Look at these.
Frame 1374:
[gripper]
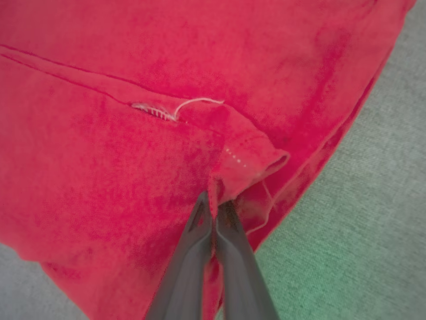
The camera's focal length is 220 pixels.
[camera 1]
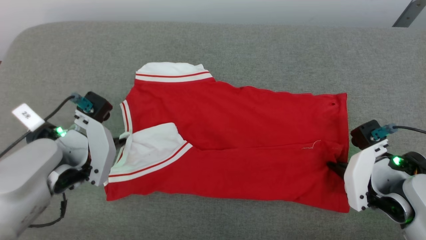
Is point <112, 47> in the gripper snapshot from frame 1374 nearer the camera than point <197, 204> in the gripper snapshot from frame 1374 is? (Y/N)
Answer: N
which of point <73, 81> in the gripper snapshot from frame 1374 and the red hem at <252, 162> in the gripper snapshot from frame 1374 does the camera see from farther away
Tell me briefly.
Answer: Point <73, 81> in the gripper snapshot from frame 1374, I'd say.
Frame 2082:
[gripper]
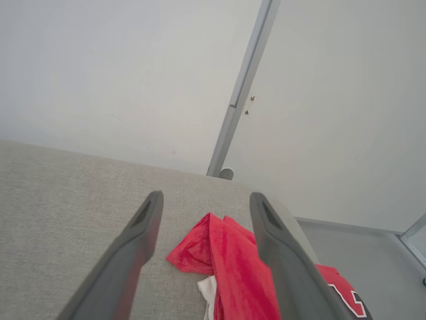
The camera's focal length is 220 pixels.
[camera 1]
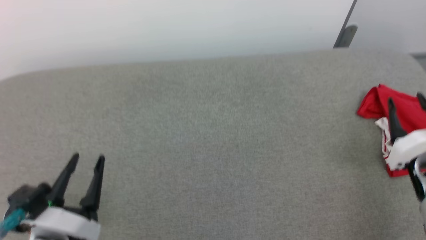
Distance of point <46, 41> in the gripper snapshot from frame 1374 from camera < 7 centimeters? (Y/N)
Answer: N
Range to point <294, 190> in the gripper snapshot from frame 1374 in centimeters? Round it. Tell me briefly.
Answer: I'd estimate 10 centimeters.
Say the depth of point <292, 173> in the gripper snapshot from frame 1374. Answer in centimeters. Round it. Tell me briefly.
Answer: Point <292, 173> in the gripper snapshot from frame 1374 sits about 9 centimeters away.
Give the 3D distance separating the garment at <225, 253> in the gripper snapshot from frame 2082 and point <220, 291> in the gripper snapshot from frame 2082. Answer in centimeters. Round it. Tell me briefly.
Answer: Close to 4 centimeters.
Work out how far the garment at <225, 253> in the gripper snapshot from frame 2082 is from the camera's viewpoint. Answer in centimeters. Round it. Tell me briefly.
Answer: Close to 25 centimeters.
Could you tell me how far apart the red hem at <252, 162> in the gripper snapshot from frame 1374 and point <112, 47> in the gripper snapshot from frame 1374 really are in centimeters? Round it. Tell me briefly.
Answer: Somewhere around 9 centimeters.
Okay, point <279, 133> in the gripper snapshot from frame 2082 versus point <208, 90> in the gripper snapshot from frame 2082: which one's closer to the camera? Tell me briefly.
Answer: Point <208, 90> in the gripper snapshot from frame 2082, it seems.
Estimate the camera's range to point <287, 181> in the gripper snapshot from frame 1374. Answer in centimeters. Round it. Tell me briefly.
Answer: Maybe 9 centimeters.
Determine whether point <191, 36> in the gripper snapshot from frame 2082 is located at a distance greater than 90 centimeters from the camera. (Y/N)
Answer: N
